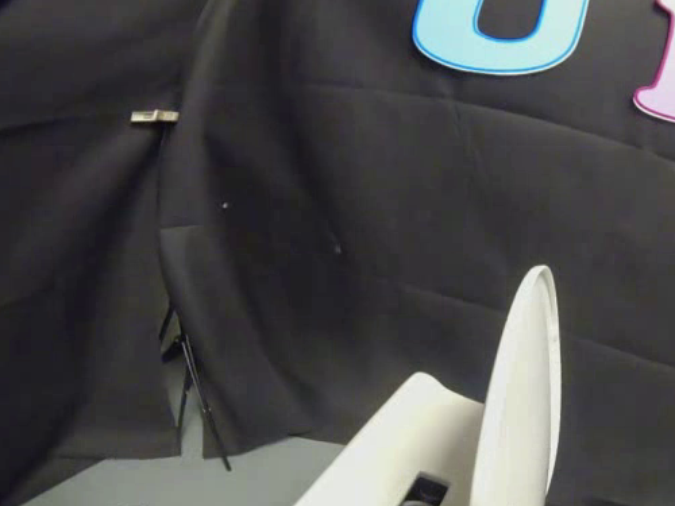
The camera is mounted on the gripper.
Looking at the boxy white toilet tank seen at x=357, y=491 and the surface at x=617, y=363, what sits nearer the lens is the boxy white toilet tank seen at x=357, y=491.
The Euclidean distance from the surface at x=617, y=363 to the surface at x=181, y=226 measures 1.061 m.
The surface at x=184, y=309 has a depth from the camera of 1.108 m.
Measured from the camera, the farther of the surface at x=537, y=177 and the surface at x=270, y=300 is the surface at x=270, y=300.
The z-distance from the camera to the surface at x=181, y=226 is 1.060 m.
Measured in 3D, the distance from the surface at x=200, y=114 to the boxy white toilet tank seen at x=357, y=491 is 0.960 m.
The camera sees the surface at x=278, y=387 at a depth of 1.211 m.
